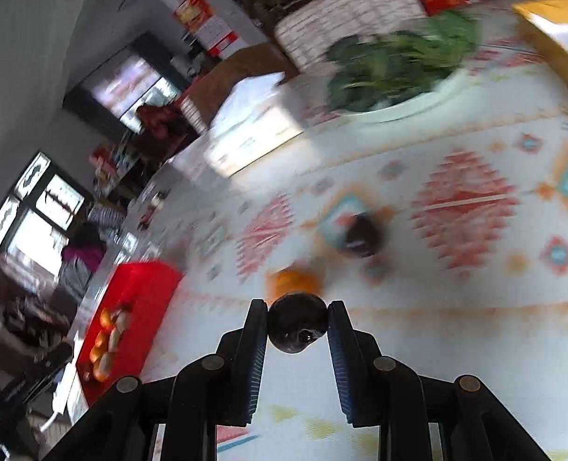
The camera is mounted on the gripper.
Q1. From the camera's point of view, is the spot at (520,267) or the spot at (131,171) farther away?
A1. The farther one is the spot at (131,171).

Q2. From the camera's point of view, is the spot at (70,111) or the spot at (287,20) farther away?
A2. The farther one is the spot at (70,111).

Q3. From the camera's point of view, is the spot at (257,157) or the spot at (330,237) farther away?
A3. The farther one is the spot at (257,157).

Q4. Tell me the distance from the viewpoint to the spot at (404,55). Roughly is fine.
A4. It's 0.20 m away.

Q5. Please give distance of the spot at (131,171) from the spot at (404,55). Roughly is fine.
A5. 4.29 m

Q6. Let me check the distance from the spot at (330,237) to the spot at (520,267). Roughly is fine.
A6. I get 0.14 m.

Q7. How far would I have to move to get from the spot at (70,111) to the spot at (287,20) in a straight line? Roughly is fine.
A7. Approximately 5.96 m.

